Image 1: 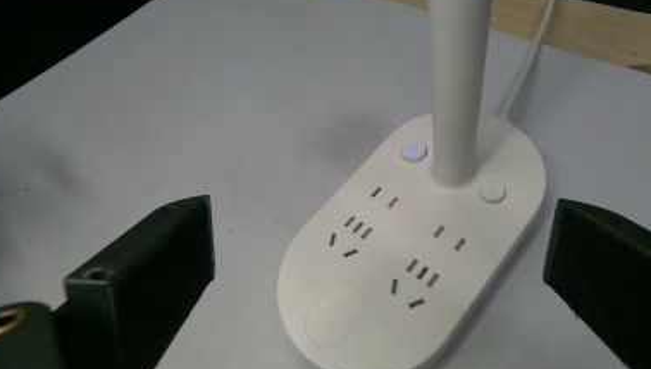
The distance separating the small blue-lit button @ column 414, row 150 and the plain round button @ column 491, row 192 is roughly 5.2 cm.
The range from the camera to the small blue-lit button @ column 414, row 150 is 22.7 cm.
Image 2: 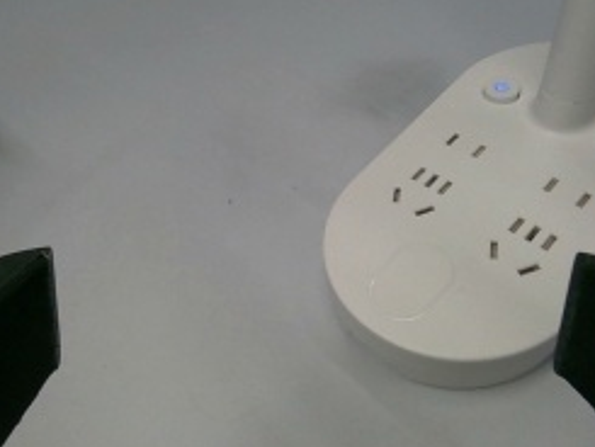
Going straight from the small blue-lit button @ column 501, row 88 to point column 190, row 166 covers 16.2 cm.
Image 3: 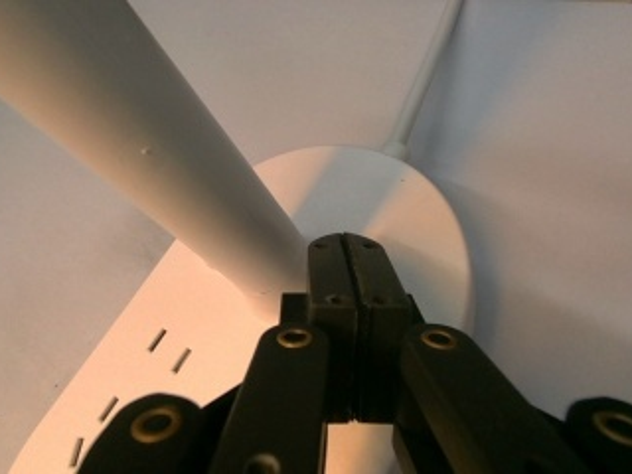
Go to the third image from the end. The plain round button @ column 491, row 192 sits 19.9 cm from the camera.
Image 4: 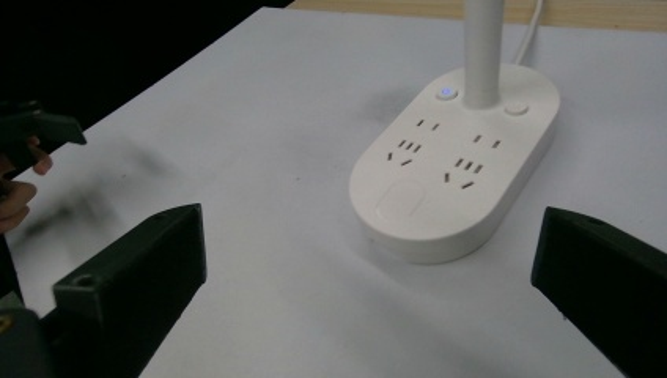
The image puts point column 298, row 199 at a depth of 28.3 cm.
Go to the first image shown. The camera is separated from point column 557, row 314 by 18.7 cm.
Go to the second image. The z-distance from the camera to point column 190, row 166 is 29.4 cm.
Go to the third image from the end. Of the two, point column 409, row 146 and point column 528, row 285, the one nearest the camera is point column 528, row 285.
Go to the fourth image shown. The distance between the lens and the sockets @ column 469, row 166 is 21.3 cm.
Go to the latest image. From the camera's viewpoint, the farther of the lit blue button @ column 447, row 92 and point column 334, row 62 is point column 334, row 62.
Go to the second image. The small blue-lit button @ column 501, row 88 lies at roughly 24.5 cm from the camera.
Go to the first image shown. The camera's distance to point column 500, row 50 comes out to 29.6 cm.
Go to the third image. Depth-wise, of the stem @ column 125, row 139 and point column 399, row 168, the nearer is the stem @ column 125, row 139.
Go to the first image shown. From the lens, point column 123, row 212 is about 30.9 cm away.
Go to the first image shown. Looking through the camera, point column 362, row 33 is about 35.4 cm away.
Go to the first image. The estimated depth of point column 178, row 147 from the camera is 33.5 cm.
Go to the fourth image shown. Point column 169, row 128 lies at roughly 43.0 cm from the camera.
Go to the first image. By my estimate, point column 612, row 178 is 21.7 cm from the camera.
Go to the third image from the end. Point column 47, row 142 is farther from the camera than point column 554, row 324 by 14.8 cm.
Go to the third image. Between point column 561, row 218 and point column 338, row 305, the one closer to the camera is point column 338, row 305.
